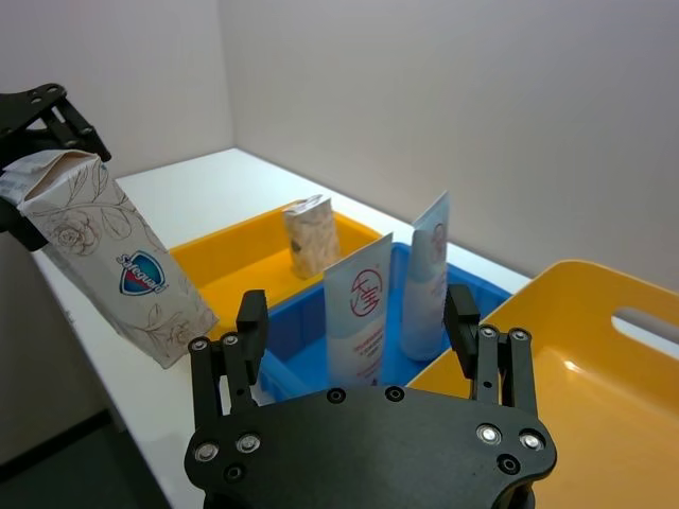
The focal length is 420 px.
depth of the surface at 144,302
18.8 cm
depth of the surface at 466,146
59.3 cm
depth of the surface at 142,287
18.5 cm
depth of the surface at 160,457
36.8 cm
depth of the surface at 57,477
104.1 cm
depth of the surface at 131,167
93.3 cm
